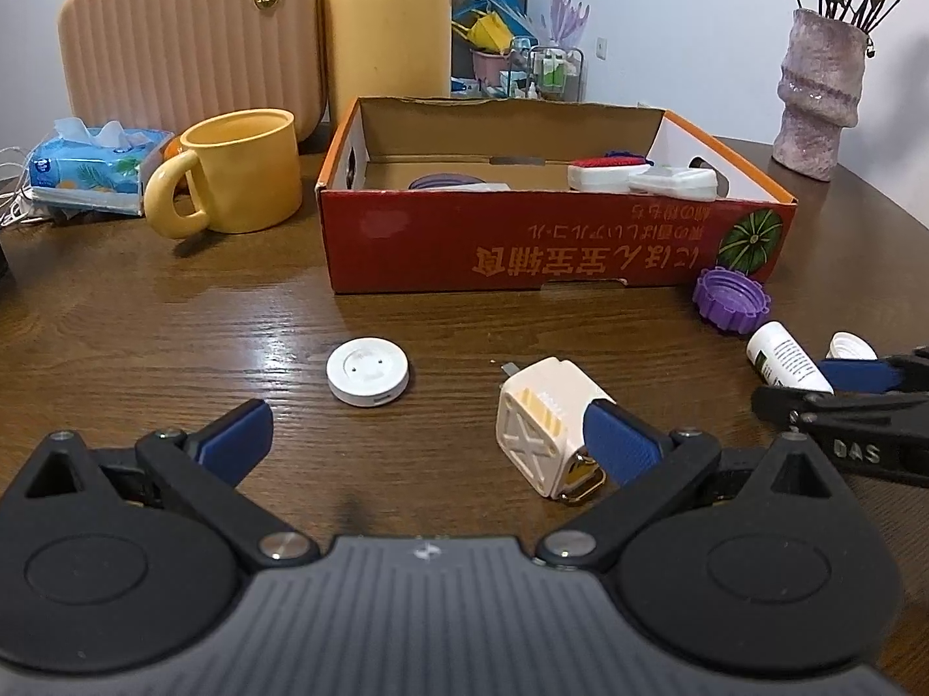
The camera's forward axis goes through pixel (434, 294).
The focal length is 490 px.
(1) Give the 3D coordinates of the white round disc relative to the camera origin, in cm, with the axis convention x right, y down, z forward.
Solution: (-3.0, 4.3, 23.4)
(2) Give the position of the cream plug adapter in the camera frame (x right, y down, z forward), in cm.
Solution: (4.3, 5.2, 16.9)
